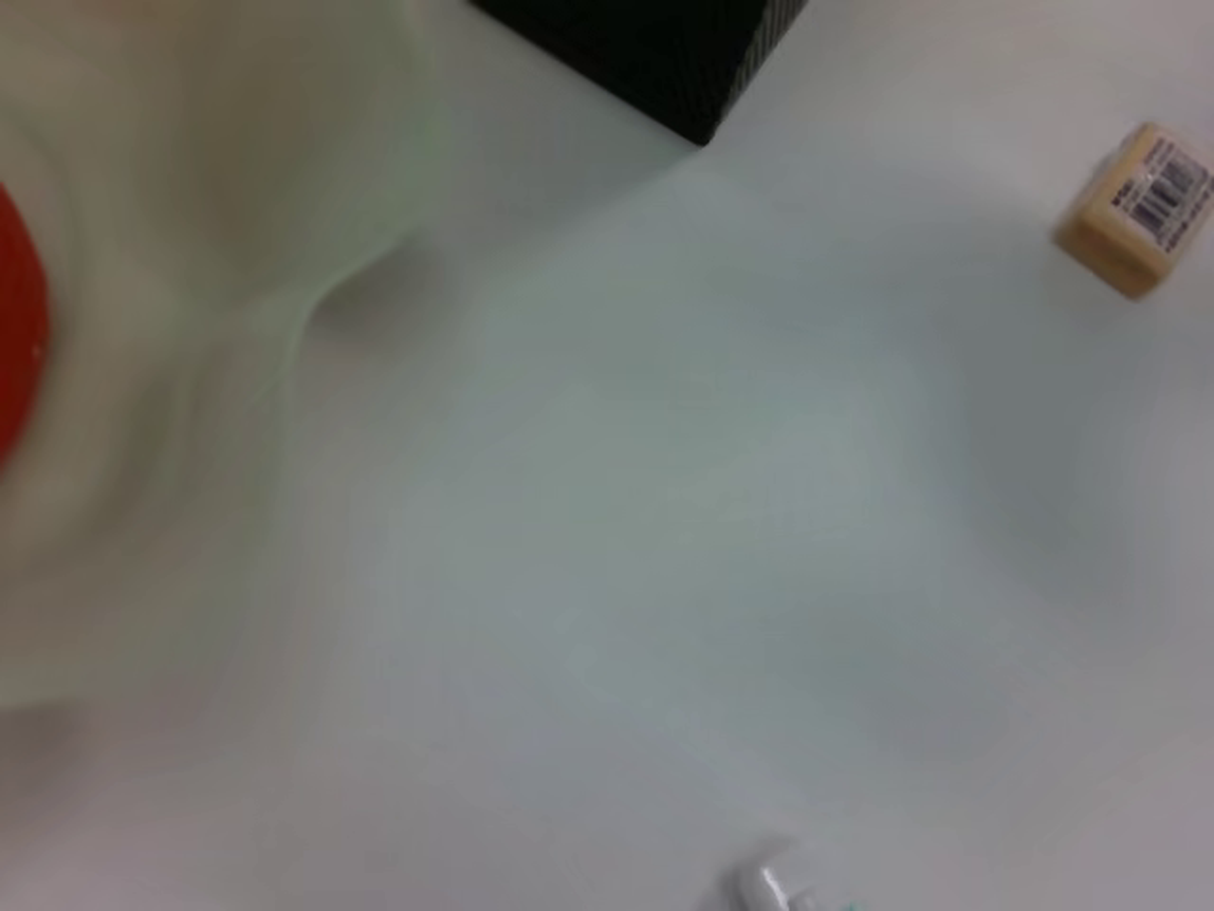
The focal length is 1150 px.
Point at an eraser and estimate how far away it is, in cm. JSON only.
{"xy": [1137, 185], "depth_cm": 24.2}
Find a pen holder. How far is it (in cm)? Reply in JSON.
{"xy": [662, 57], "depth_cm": 22.7}
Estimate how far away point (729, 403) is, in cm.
22.5
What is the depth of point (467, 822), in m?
0.19
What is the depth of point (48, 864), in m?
0.18
